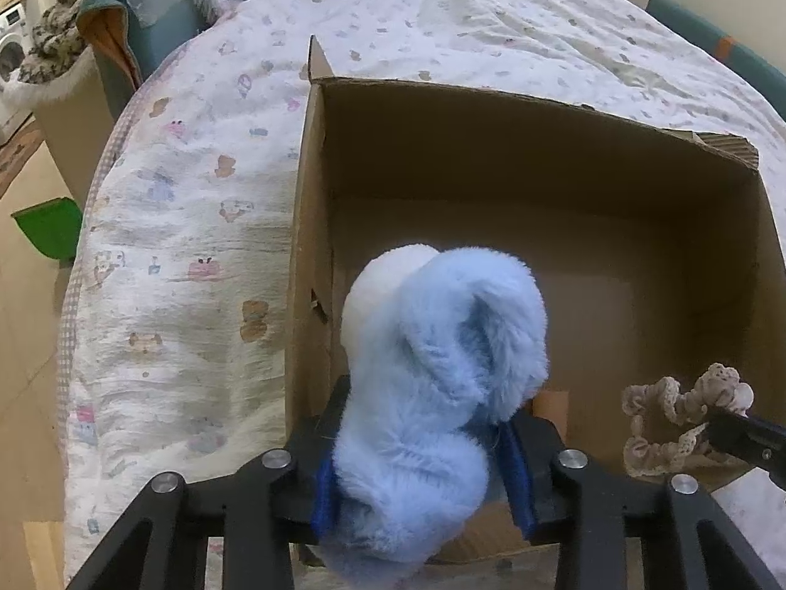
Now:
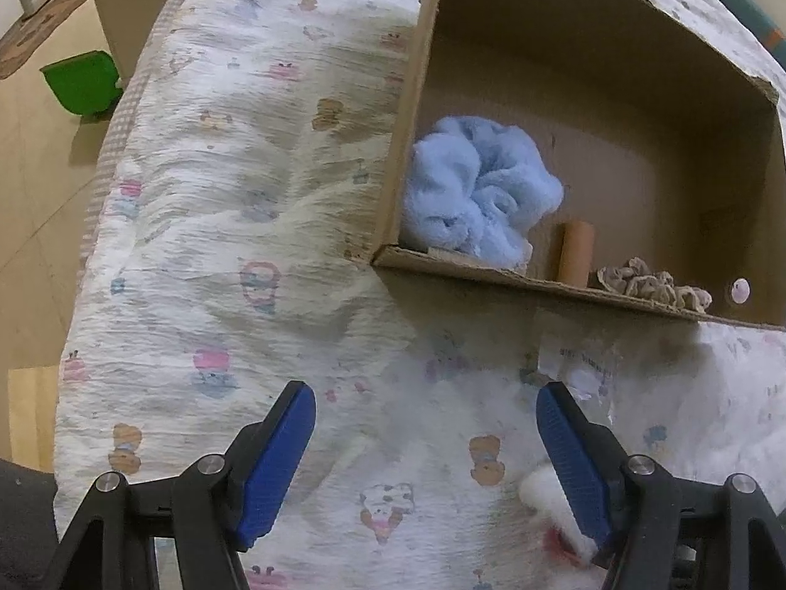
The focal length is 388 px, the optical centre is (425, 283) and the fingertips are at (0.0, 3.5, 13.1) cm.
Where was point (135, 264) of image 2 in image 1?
[103, 505]
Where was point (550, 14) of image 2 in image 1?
[464, 151]
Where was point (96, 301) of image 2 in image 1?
[79, 535]
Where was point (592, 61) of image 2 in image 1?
[531, 182]
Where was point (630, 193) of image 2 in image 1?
[610, 321]
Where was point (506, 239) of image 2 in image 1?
[457, 482]
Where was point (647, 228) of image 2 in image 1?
[633, 355]
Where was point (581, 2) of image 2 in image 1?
[497, 129]
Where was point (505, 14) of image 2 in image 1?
[413, 162]
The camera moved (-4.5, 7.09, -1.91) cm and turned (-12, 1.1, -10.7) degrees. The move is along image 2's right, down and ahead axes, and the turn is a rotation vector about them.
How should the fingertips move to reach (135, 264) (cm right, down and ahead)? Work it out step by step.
In image 1: (103, 505)
Lens distortion: too large to triangulate
Estimated depth ≈ 16.9 cm
Right of the camera ≈ -16.0 cm
Down from the camera ≈ -1.1 cm
Offset = (right, down, depth) − fingertips = (-16.0, -1.1, 16.9) − (0.0, 3.5, 13.1) = (-16.0, -4.6, 3.8) cm
Is that point where the fingertips would close? no
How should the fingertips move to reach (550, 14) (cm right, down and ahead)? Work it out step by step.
In image 1: (464, 151)
Lens distortion: too large to triangulate
Estimated depth ≈ 19.7 cm
Right of the camera ≈ 8.1 cm
Down from the camera ≈ -17.4 cm
Offset = (right, down, depth) − fingertips = (8.1, -17.4, 19.7) − (0.0, 3.5, 13.1) = (8.1, -20.9, 6.6) cm
Is that point where the fingertips would close? no
